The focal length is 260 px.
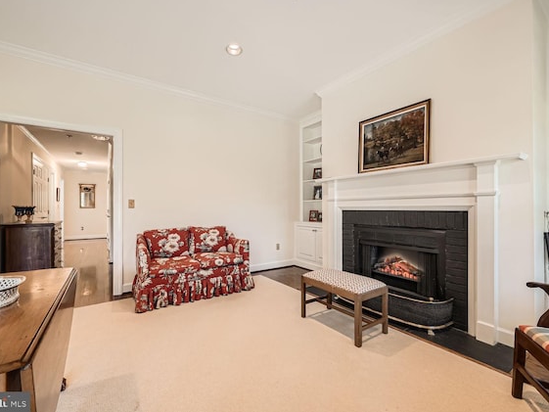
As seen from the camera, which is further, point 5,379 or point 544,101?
point 544,101

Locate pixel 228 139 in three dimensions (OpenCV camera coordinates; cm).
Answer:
(-74, -107, 420)

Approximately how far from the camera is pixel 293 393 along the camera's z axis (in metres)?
1.55

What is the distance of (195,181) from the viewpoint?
389 centimetres

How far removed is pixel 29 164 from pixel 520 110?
7.17 m

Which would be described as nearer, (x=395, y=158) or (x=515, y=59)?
(x=515, y=59)

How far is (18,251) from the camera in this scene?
3.16 meters

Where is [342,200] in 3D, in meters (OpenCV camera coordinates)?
(0.87, -0.08, 3.36)

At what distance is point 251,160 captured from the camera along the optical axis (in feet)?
14.5

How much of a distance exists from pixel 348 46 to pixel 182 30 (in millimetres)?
1667

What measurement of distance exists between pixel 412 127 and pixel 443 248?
48.1 inches

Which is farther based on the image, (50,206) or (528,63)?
(50,206)

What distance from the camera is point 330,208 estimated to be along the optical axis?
3474 millimetres

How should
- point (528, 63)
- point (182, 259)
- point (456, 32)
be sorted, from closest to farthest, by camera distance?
point (528, 63), point (456, 32), point (182, 259)

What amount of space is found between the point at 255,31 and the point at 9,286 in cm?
261

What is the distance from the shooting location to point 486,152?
7.12 ft

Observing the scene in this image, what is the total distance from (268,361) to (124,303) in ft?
6.65

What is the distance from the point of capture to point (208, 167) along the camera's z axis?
4.02 m

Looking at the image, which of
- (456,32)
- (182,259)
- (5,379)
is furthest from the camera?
(182,259)

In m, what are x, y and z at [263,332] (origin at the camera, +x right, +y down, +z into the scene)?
(-0.09, 1.11, 2.29)

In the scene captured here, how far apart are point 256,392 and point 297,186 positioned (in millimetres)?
3766

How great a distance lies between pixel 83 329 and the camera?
2366 millimetres

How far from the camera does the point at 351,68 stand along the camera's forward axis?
3.11 metres
